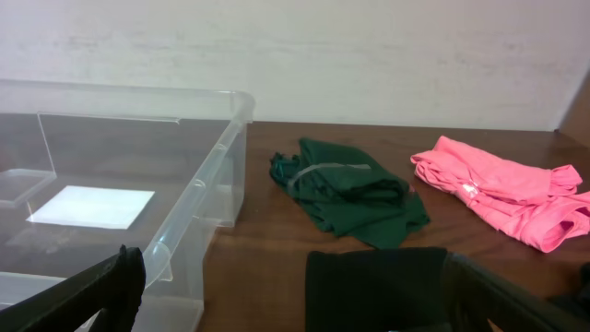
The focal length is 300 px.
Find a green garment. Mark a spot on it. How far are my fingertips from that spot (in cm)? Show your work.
Where the fingertips would meet: pixel (291, 274), depth ~ 9.5 cm
Green garment: pixel (359, 203), depth ~ 35.1 cm
Ahead = object depth - fingertip depth = 35.1 - 9.5 = 25.6 cm
Right of the fingertips ~ 8.0 cm
Down from the fingertips ~ 1.0 cm
Total distance = sqrt(ahead**2 + right**2 + down**2) = sqrt(25.6**2 + 8.0**2 + 1.0**2) = 26.8 cm
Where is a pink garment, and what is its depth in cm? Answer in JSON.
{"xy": [519, 195], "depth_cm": 36.6}
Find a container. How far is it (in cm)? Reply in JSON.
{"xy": [93, 136], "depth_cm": 38.4}
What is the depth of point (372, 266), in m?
0.293
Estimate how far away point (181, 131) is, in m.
0.370
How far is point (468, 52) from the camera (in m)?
0.535
